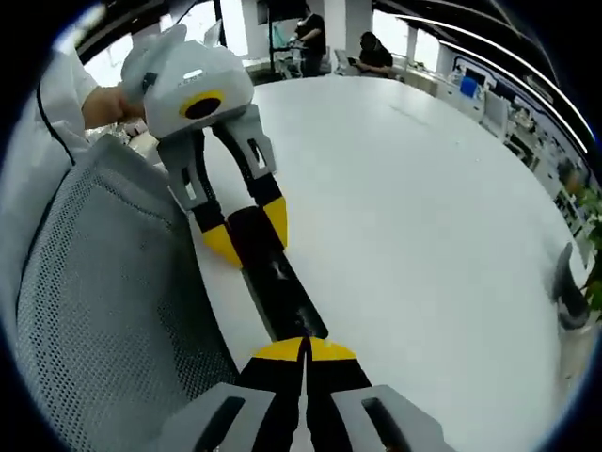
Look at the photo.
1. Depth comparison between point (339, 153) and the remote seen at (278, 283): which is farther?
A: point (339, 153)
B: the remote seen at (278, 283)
A
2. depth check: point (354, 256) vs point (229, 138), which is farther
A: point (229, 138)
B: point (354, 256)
B
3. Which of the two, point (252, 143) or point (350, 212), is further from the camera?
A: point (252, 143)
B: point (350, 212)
B
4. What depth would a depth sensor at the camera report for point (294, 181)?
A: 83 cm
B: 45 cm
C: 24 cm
C
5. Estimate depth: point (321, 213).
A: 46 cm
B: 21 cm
B
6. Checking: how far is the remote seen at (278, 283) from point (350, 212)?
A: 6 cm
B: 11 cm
B
